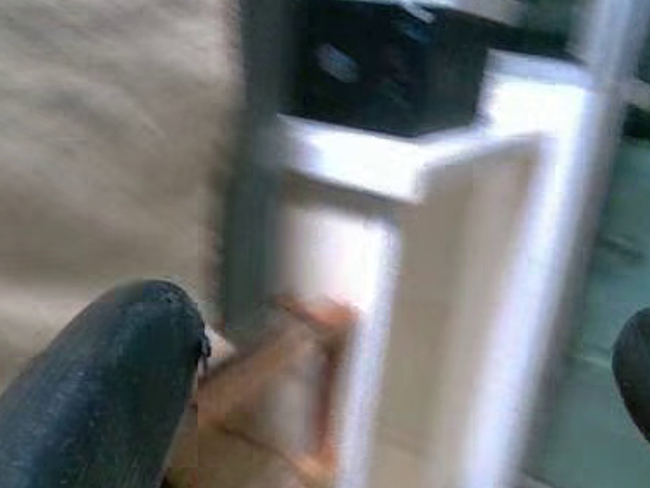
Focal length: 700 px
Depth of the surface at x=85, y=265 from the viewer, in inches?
15.9 in.
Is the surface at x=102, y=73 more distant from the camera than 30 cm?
Yep.
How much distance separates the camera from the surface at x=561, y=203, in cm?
108.1 cm.
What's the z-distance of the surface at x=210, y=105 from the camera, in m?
0.466 m.
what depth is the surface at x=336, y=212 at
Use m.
0.716 m.
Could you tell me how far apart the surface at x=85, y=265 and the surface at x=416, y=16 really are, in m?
0.478 m.
